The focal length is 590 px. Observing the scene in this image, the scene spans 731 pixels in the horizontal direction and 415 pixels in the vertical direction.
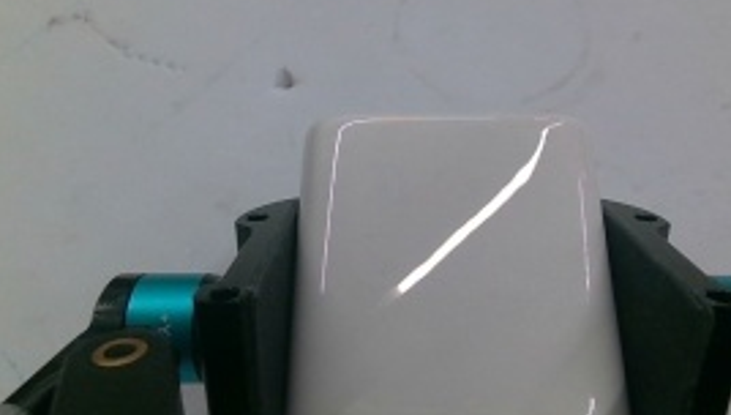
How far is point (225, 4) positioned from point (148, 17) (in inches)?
0.84

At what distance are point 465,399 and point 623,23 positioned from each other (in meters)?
0.12

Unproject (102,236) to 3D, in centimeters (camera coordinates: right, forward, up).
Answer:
(-6.0, 13.6, -0.7)

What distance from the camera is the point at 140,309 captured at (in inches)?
3.20

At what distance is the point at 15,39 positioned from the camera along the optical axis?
0.17 metres

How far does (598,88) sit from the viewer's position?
0.14 m

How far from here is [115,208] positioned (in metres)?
0.14

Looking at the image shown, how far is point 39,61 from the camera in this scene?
0.16 meters

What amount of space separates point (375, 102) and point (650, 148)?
66 mm

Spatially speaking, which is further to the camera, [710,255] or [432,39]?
[432,39]

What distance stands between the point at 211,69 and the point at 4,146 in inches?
2.14

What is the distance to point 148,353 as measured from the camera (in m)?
0.07

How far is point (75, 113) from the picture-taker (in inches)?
6.05

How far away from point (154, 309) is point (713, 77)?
137 mm

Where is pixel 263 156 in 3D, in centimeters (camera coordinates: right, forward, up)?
(-2.4, 14.3, 1.2)

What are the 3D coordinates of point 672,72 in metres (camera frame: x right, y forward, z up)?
(0.076, 0.144, 0.033)

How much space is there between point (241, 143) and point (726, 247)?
0.11 m

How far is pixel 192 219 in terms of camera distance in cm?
13.6

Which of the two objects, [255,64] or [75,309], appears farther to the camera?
[255,64]

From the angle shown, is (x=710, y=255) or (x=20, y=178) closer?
(x=710, y=255)

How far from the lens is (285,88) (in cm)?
15.1
